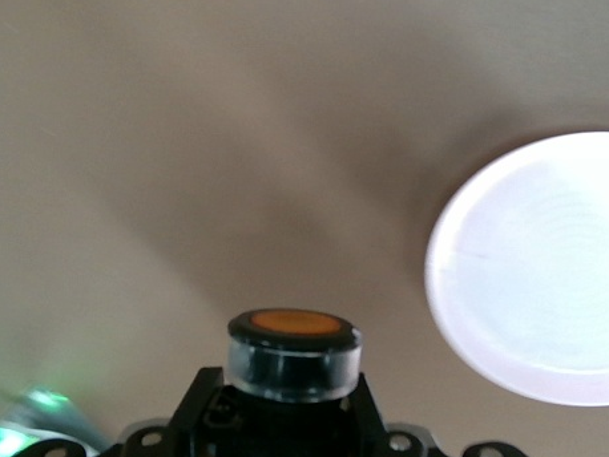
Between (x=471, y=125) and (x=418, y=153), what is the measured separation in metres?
0.036

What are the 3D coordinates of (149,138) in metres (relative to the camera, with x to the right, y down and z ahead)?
(-0.112, -0.065, 0.373)

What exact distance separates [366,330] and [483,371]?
86 millimetres

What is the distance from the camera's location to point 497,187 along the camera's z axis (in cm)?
30.4

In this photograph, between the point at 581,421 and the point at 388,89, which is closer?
the point at 388,89

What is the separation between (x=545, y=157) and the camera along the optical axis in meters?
0.289

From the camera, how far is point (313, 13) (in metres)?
0.309

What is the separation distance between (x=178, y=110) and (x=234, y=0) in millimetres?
85

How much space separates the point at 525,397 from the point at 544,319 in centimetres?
7.1

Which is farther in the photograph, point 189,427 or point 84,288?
point 84,288

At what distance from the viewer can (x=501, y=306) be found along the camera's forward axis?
0.336 m

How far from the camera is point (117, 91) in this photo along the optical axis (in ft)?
1.200

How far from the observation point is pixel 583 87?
0.922 ft

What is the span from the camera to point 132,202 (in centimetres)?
39.8

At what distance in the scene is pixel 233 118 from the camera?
0.349 meters

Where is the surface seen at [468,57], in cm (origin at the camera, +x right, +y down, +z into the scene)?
(9.5, -9.9, 29.3)

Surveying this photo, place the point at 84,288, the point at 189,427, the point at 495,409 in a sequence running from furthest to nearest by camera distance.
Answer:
the point at 84,288
the point at 495,409
the point at 189,427

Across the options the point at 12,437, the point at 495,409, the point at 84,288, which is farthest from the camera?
the point at 12,437

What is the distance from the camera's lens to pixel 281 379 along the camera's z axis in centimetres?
12.5

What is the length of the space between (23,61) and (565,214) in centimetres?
38.8

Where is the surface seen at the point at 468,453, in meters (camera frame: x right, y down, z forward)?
(0.035, 0.048, 0.110)

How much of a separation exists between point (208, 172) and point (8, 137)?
170 mm

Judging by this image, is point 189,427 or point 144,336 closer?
point 189,427
